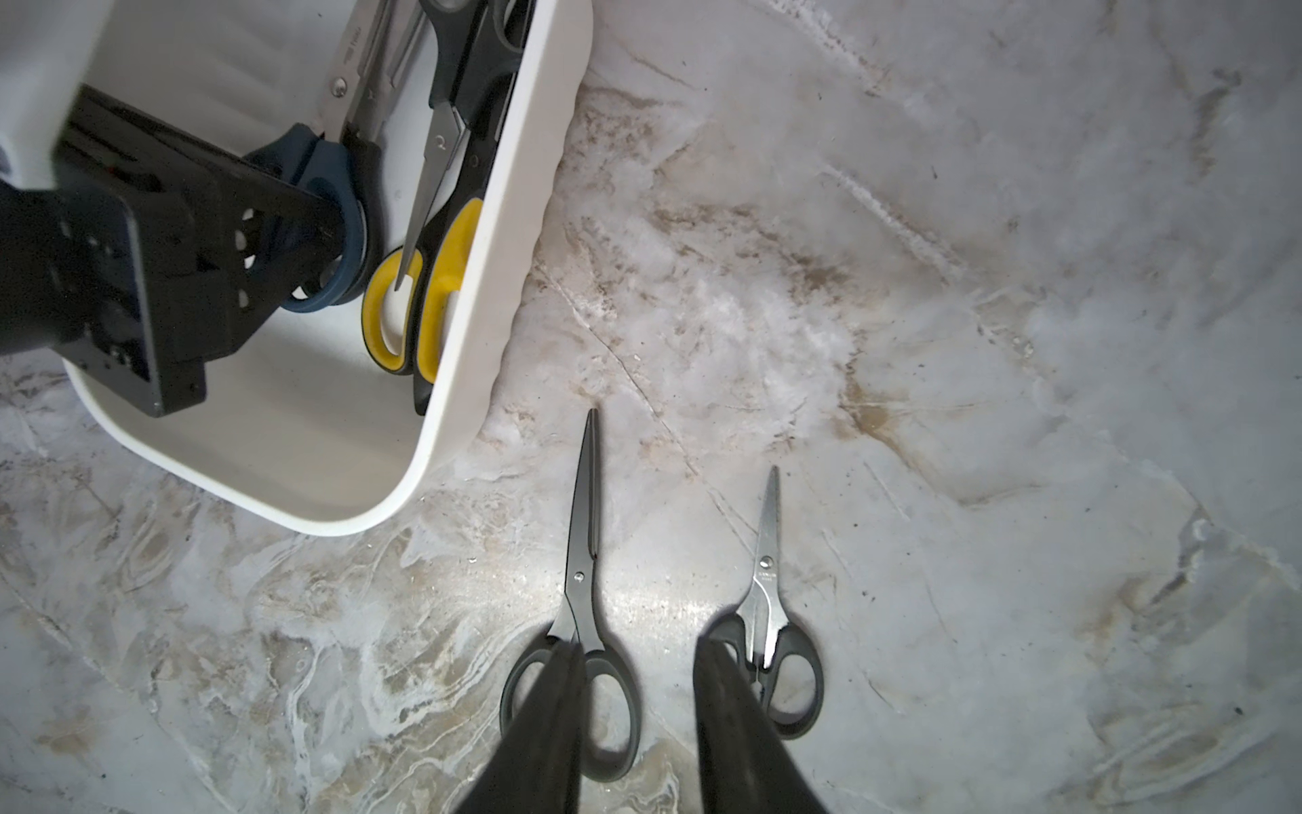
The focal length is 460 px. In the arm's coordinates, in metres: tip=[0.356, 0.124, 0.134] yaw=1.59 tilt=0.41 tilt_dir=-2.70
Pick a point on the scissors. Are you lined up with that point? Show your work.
Scissors: at (603, 767)
Going straight down, the gripper lands at: (691, 497)
Error right in the picture ≈ -0.044 m
Error up in the picture ≈ -0.134 m
Picture right, in the arm's axes = (cos(yaw), sin(yaw)) = (cos(1.59), sin(1.59)) = (-0.019, 1.000)
Picture up, in the arm's axes = (-sin(yaw), cos(yaw)) = (-1.000, -0.019)
Move = error right × picture right + error up × picture up = -0.044 × (-0.019, 1.000) + (-0.134) × (-1.000, -0.019) = (0.135, -0.041) m
New position = tip + move = (0.356, 0.124) + (0.135, -0.041) = (0.491, 0.083) m
Length of the move = √(0.135² + (-0.041)²) = 0.141 m
Lined up (within 0.02 m)? 0.141 ≥ 0.02, so no
